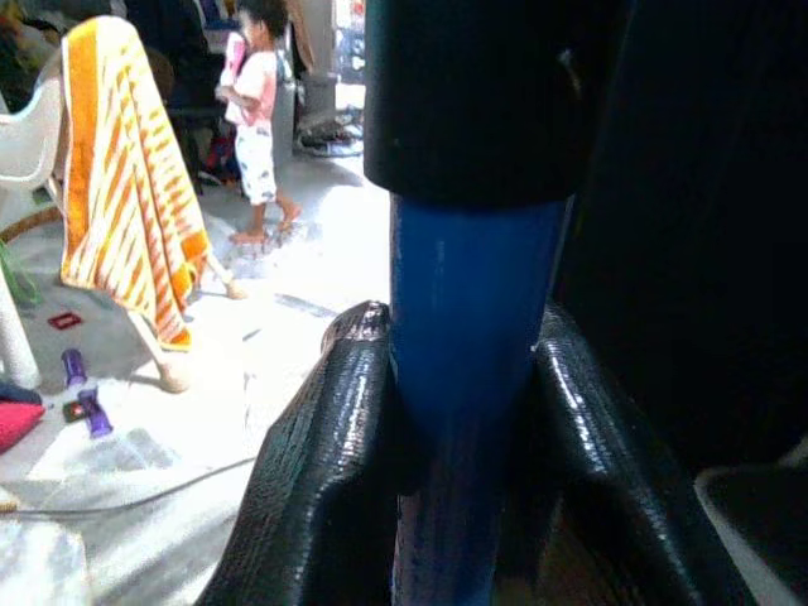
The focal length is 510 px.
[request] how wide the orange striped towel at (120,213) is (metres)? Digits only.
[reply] 0.297
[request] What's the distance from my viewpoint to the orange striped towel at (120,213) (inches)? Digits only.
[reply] 47.6
